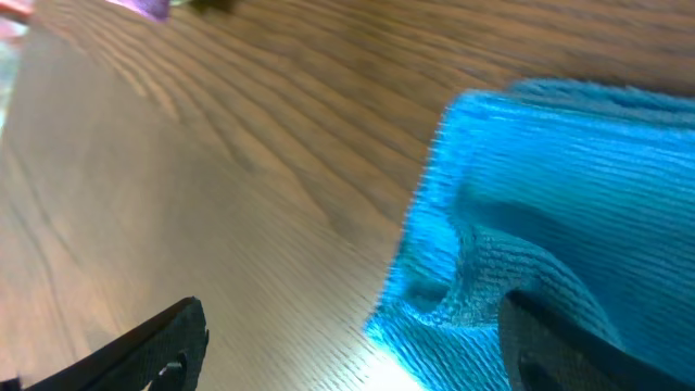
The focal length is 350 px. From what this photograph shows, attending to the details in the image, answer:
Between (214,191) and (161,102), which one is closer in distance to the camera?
(214,191)

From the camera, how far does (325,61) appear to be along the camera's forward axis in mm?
184

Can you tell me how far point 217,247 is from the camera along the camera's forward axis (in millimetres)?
220

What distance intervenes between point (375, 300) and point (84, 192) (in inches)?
13.57

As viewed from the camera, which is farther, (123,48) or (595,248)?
(123,48)

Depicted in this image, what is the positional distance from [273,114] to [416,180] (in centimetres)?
9.8

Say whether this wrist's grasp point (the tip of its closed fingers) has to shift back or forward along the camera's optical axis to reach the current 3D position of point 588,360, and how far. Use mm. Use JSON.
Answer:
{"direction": "back", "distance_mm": 34}

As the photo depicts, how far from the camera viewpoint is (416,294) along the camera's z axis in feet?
0.363

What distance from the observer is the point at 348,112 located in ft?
0.564

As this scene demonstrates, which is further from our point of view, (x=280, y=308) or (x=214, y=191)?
(x=214, y=191)

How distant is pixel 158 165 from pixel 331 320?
19.3cm

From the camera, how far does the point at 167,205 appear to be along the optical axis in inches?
10.17

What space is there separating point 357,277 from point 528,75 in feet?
0.349

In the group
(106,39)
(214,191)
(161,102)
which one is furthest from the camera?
(106,39)

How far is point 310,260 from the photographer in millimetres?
177

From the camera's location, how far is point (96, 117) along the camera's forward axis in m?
0.353

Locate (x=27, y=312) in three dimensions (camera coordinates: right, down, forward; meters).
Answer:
(-0.379, 0.142, 0.418)

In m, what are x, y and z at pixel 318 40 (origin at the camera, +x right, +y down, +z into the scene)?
(-0.014, -0.082, 0.188)

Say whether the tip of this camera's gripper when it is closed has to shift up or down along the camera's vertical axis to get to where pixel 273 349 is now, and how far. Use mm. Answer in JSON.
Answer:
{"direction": "down", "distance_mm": 47}

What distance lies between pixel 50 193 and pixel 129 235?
0.698ft

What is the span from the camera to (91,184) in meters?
0.344

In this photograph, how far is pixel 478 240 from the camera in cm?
10.2

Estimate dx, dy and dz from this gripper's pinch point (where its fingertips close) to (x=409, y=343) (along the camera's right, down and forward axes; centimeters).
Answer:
(2.1, 1.2, 1.5)

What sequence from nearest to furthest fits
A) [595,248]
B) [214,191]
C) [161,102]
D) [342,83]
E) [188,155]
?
[595,248]
[342,83]
[214,191]
[188,155]
[161,102]

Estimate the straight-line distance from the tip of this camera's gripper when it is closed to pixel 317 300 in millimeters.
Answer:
80

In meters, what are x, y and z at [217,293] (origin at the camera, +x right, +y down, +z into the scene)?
(-0.078, 0.061, 0.216)

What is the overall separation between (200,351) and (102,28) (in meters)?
0.409
